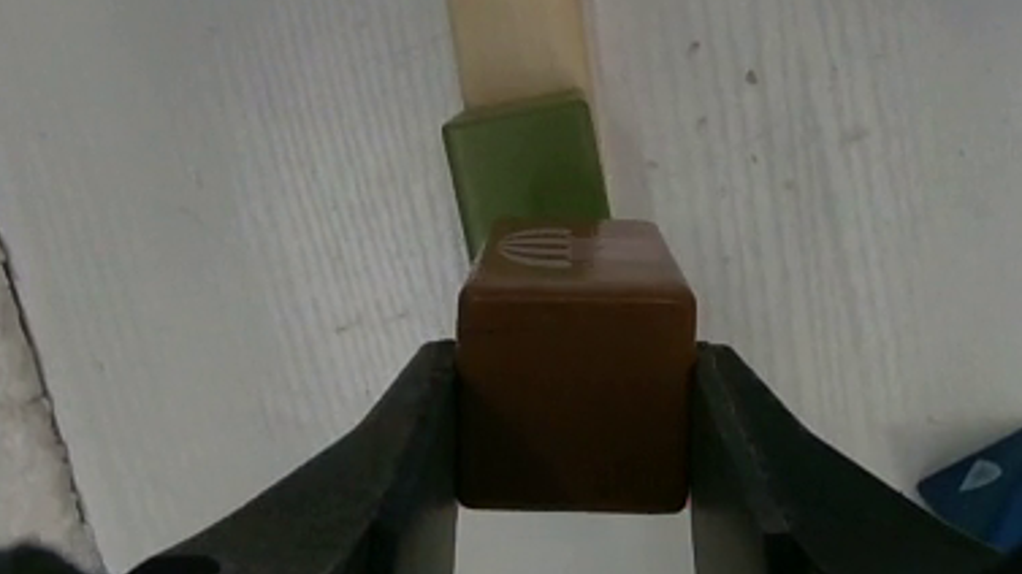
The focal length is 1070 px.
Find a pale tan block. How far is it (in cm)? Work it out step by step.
Location: (519, 33)
Opposite edges: (455, 48), (586, 32)
Size in pixels = sqrt((586 - 455)^2 + (48 - 32)^2) = 132 px
True size ≈ 3.0 cm
Distance from the camera = focal length * true size / size in pixels = 1070 * 3.0 / 132 = 24.3 cm
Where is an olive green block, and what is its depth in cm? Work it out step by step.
Location: (527, 166)
Opposite edges: (453, 190), (596, 160)
Size in pixels = sqrt((596 - 453)^2 + (190 - 160)^2) = 146 px
True size ≈ 2.9 cm
Distance from the camera = focal length * true size / size in pixels = 1070 * 2.9 / 146 = 21.3 cm
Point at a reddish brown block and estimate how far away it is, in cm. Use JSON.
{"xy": [573, 366], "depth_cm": 13.3}
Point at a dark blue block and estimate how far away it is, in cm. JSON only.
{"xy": [1007, 480], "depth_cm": 26.1}
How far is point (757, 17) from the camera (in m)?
0.25
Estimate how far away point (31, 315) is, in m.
0.26
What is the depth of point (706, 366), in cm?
12.9
